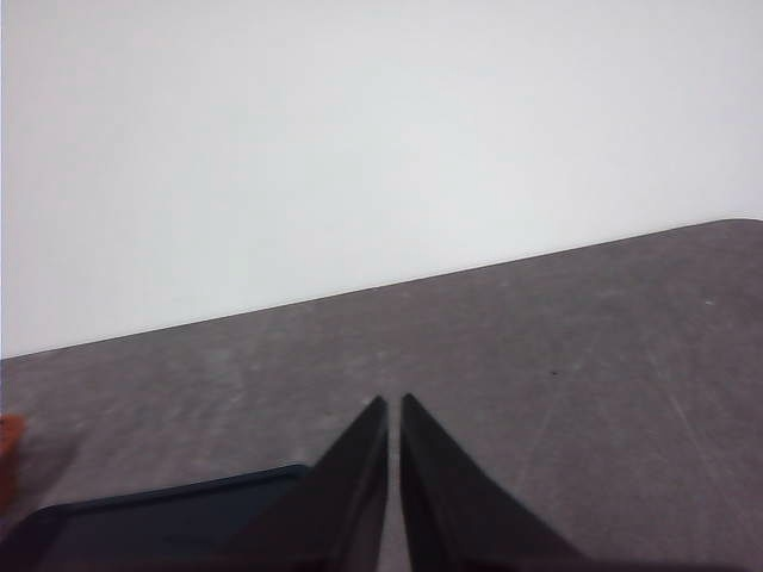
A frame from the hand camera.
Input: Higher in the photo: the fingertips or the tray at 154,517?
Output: the fingertips
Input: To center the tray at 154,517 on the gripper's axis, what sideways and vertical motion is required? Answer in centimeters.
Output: left by 19.3; down by 26.4
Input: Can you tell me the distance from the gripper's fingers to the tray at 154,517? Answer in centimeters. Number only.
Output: 40.4
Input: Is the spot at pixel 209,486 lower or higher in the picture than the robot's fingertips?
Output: lower
